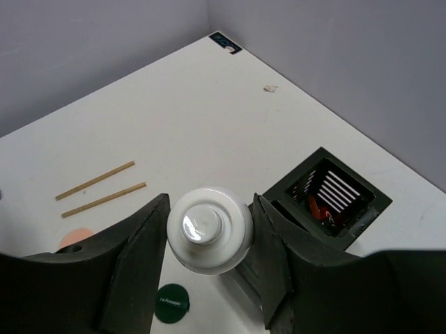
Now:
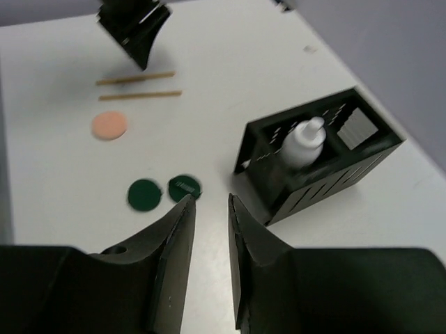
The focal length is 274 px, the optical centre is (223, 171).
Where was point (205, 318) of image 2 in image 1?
out of view
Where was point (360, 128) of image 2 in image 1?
[340, 191]
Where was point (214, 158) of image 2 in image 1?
hidden
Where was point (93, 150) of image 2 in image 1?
hidden
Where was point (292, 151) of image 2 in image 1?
hidden
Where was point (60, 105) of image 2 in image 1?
[23, 236]
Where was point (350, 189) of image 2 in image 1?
[351, 247]
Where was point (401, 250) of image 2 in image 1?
on the gripper
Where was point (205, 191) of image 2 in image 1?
[193, 299]
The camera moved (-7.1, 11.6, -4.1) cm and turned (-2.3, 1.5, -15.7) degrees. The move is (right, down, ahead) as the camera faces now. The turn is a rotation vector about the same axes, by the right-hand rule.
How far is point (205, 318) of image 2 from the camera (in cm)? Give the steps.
Same point in image 1: out of view, so can't triangulate
Depth by eye ≈ 34.7 cm
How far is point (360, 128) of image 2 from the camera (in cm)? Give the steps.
Same point in image 1: (340, 191)
Lens distortion: small
Corrected for the turn = (340, 191) rotated by (2.3, -1.5, 15.7) degrees = (323, 209)
Disparity in y = 209 − 128 = 81 px
Pixels from centre = 209 − 171 = 38 px
Depth = (focal length × move down − pixels from centre × move ahead) ÷ disparity = (274 × 11.6 − 38 × (-4.1)) ÷ 81 = (3178.4 − (-155.8)) ÷ 81 = 3334.2 ÷ 81 = 41.2 cm
